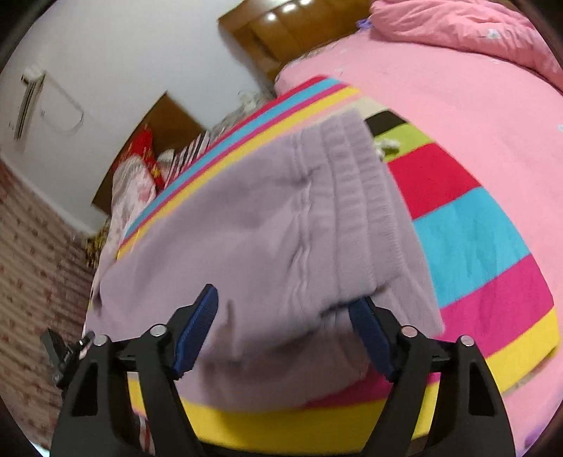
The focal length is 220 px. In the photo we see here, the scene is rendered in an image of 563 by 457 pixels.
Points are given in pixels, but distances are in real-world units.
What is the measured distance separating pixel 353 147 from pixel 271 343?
0.160m

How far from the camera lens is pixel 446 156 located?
0.136 metres

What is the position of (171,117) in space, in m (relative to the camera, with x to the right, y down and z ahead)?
(-0.835, -0.871, 1.303)

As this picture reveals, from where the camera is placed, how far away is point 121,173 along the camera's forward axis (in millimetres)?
1218

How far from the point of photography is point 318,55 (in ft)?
2.657

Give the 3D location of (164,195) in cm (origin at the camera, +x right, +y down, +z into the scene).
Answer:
(-31.4, -10.0, 50.8)

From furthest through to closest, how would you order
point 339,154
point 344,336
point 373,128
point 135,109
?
1. point 135,109
2. point 373,128
3. point 339,154
4. point 344,336

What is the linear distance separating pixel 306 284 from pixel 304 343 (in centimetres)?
3.9

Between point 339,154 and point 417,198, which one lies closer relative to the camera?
point 417,198

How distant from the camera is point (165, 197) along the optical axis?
48.7 centimetres

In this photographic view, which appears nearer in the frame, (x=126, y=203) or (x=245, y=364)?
(x=245, y=364)

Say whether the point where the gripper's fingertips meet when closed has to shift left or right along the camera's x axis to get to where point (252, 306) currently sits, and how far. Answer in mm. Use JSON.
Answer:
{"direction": "left", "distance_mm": 23}

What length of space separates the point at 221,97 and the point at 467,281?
1.673m

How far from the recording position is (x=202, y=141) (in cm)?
132.6

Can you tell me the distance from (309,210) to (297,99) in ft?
0.989

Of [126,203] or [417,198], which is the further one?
[126,203]

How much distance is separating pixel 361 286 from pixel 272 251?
7.7 cm

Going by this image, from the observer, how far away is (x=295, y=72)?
0.814 metres

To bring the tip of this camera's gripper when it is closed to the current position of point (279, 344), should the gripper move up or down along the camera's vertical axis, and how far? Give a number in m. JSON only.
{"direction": "down", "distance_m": 0.035}

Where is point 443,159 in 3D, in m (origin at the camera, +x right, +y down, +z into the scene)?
(0.133, -0.061, 0.137)

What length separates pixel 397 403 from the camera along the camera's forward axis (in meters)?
0.039

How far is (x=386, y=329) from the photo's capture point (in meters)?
0.073

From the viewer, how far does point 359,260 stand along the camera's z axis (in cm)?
11.6

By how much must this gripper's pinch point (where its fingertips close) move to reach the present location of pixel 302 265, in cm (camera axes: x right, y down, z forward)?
(1.2, -1.5, 1.1)

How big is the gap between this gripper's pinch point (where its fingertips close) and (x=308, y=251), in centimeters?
3.2

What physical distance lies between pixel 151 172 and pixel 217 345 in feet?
4.803

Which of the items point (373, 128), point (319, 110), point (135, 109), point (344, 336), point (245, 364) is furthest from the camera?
point (135, 109)
